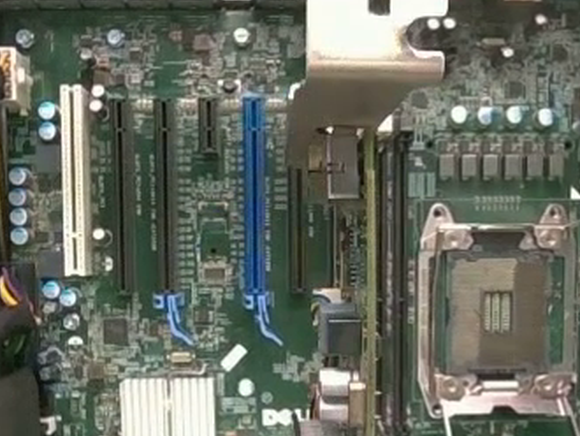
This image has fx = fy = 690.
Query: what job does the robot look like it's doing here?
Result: it seems to be working on or inspecting a computer motherboard, though the exact step isn't clear.
Query: Please tell me the depth of the processor socket @ (500, 310) as seen from the camera. Answer in a sentence.
Result: The distance between the lens and the processor socket @ (500, 310) is 329 mm.
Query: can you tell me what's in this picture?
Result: it's a view of a green computer circuit board with white, black and blue slots, a silver-framed socket on the right, a pale ridged block near the bottom and a shiny metal part at the top.
Query: Is the surface at (535, 229) nearer than 400 mm to the camera or not?
Result: yes
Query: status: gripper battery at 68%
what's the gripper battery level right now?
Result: the gripper battery is at 68%.
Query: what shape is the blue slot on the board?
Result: it's a long, thin, straight strip.
Query: At what distance from the camera does the surface at (449, 408) appear? Answer in a sentence.
Result: In camera coordinates, the surface at (449, 408) has a depth of 316 mm.
Query: Estimate the distance between the camera and the surface at (134, 296). Answer in a sentence.
Result: By my estimate, the surface at (134, 296) is 326 mm from the camera.
